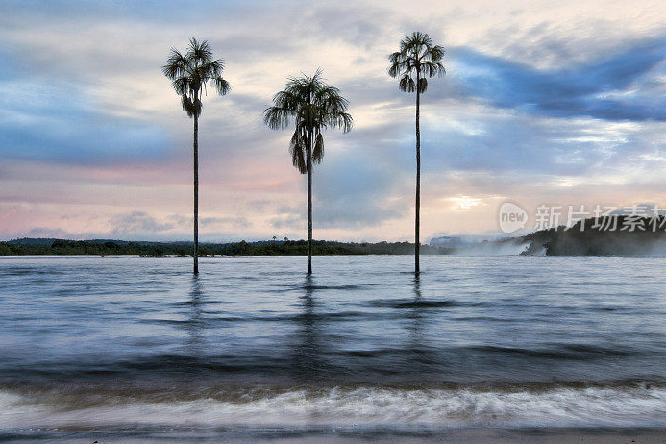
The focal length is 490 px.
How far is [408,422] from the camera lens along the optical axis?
6108 millimetres

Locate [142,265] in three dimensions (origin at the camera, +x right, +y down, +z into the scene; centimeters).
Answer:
(-3044, 698, 7761)

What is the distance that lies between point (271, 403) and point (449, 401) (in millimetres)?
2647

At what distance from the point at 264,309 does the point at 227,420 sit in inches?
553

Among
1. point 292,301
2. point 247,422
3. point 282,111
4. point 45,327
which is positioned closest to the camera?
point 247,422

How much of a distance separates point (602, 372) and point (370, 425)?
5979mm

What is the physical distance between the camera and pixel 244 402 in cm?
727

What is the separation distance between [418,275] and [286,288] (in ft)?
61.5

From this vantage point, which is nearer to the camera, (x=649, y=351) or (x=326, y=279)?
(x=649, y=351)

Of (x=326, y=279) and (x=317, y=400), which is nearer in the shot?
(x=317, y=400)

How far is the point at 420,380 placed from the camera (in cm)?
871

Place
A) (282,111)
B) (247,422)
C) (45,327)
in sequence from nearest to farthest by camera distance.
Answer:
(247,422), (45,327), (282,111)

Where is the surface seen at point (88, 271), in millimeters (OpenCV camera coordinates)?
(-28636, 5795, 56865)

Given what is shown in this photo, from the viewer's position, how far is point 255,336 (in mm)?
13569

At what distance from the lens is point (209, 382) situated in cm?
846

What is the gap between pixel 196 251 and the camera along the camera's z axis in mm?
45045

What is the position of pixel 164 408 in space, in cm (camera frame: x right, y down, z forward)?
(-239, 266, 693)

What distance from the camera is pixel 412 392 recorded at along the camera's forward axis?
309 inches

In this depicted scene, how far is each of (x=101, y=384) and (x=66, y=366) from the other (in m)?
1.97

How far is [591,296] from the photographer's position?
2770 cm

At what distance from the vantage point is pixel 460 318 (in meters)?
18.1

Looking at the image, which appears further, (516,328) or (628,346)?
(516,328)

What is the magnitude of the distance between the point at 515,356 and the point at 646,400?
369cm
